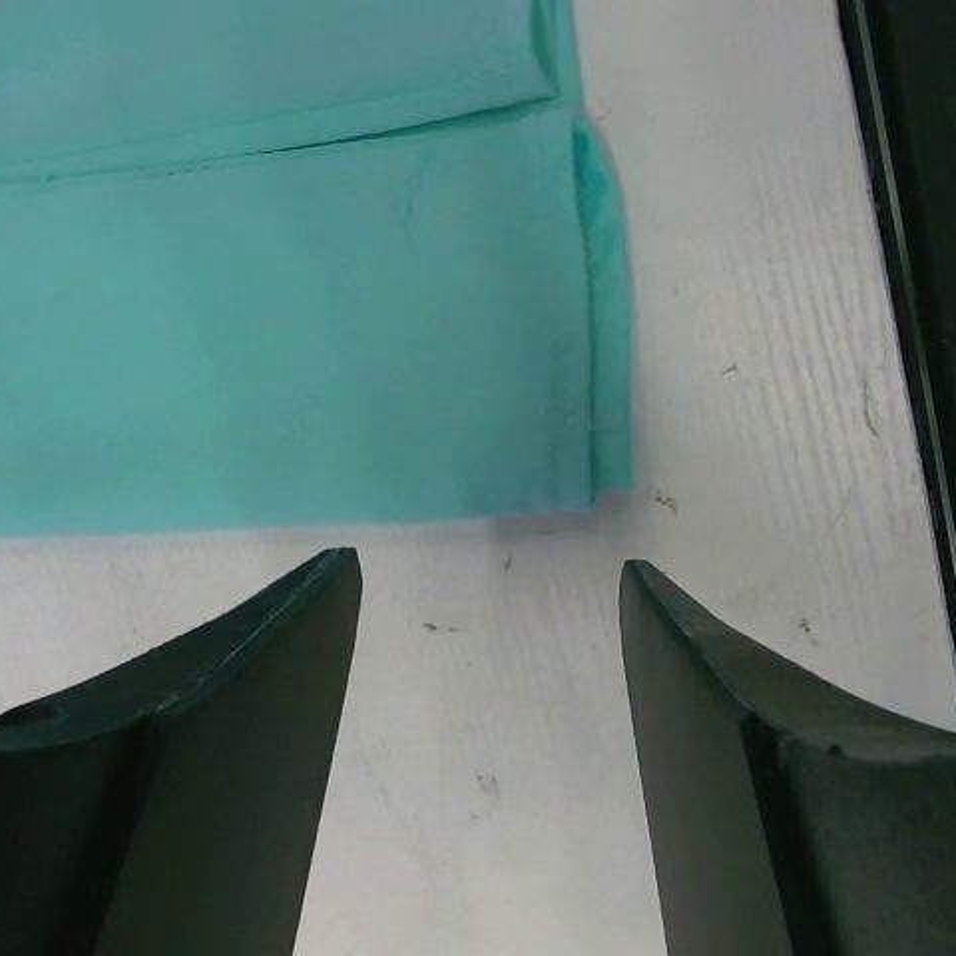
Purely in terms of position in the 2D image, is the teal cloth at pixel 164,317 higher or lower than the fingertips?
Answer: In the 2D image, the teal cloth at pixel 164,317 appears higher than the fingertips.
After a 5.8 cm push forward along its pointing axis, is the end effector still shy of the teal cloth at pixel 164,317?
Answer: yes
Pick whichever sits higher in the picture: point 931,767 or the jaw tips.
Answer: In the picture, the jaw tips appear higher than point 931,767.
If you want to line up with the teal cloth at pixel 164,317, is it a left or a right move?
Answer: Going by the photo, left.
